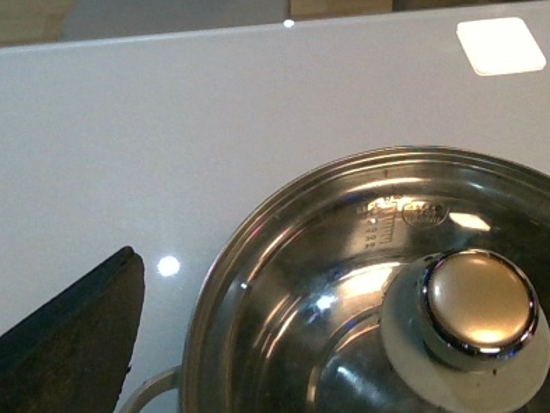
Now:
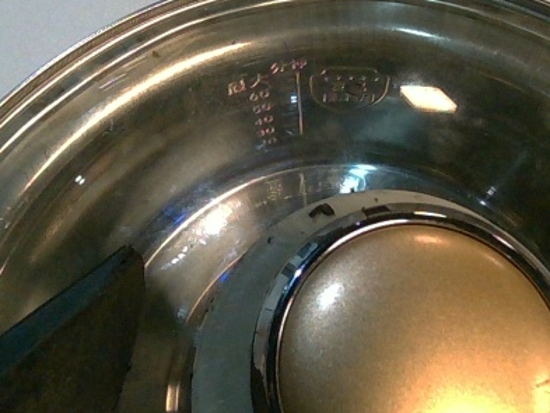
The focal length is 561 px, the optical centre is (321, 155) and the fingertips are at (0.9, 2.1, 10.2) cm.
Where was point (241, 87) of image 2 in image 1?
[363, 210]
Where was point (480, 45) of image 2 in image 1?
[501, 191]
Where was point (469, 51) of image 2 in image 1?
[494, 194]
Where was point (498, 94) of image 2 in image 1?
[510, 216]
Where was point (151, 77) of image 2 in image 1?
[323, 202]
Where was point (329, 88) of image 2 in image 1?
[413, 214]
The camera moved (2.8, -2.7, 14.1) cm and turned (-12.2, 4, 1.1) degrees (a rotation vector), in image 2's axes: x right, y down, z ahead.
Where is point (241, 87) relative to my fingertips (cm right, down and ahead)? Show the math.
In image 1: (363, 210)
Lens distortion: small
With the camera's turn undone = (363, 210) rotated by (12.2, -4, -1.1) degrees = (324, 90)
Parallax in x = 324 - 241 = 83 px
Pixels from centre = 324 - 321 = 3 px
Depth = (focal length × move right - pixels from centre × move ahead) / parallax = (561 × 2.8 - 3 × 14.1) / 83 = (1570.8 - 42.3) / 83 = 1528.5 / 83 = 18.4 cm
Right of the camera = (x - centre x) × depth / focal length = (241 - 321) × 18.4 / 561 = -2.6 cm
Down from the camera = (y - centre y) × depth / focal length = (87 - 155) × 18.4 / 561 = -2.2 cm
Offset = (right, down, depth) - fingertips = (-2.6, -2.2, 18.4) - (0.9, 2.1, 10.2) = (-3.5, -4.3, 8.2) cm
Would closing now pinch that exact spot? no
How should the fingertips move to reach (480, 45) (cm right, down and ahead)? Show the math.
In image 1: (501, 191)
Lens distortion: too large to triangulate
Estimated depth ≈ 17.6 cm
Right of the camera = (x - centre x) × depth / focal length = (480 - 321) × 17.6 / 561 = 5.0 cm
Down from the camera = (y - centre y) × depth / focal length = (45 - 155) × 17.6 / 561 = -3.5 cm
Offset = (right, down, depth) - fingertips = (5.0, -3.5, 17.6) - (0.9, 2.1, 10.2) = (4.1, -5.6, 7.4) cm
Would closing now pinch that exact spot? no
